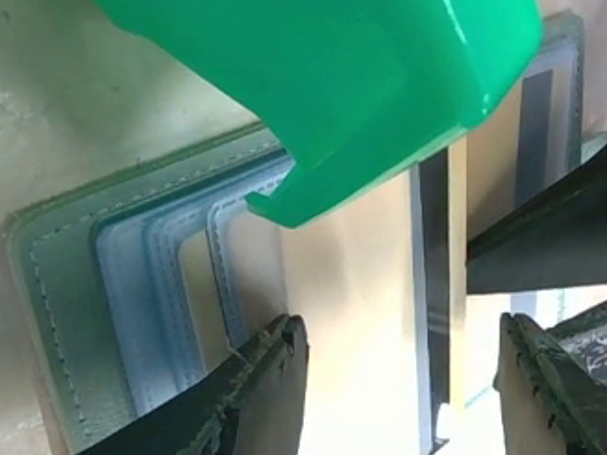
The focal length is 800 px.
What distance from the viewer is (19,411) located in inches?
5.24

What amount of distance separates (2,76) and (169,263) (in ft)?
0.140

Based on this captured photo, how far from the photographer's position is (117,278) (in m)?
0.137

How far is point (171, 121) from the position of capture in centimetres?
13.6

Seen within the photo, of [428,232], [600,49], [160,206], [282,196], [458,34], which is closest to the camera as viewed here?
[458,34]

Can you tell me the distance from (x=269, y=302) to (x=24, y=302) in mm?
49

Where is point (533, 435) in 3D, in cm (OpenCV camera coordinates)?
(3.1, 2.8, 10.5)

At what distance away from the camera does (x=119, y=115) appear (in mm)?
130

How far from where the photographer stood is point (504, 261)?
19.1cm

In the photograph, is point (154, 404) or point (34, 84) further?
point (154, 404)

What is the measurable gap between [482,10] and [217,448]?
0.056m

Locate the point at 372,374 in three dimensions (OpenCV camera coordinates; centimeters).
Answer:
(1.8, 3.6, 19.5)

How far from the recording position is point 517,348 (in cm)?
12.3

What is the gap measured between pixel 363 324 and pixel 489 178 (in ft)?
0.171

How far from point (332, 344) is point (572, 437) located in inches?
3.87

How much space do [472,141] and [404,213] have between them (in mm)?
28

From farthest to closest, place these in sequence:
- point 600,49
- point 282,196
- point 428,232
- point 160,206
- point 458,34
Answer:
point 600,49 > point 428,232 > point 160,206 > point 282,196 > point 458,34

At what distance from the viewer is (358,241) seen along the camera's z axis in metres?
0.176

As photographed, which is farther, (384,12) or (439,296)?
(439,296)

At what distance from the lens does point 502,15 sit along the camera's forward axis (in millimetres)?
56

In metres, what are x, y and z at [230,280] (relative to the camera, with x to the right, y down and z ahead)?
(-0.013, 0.010, 0.154)

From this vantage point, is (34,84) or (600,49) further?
(600,49)

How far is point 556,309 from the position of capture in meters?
0.253
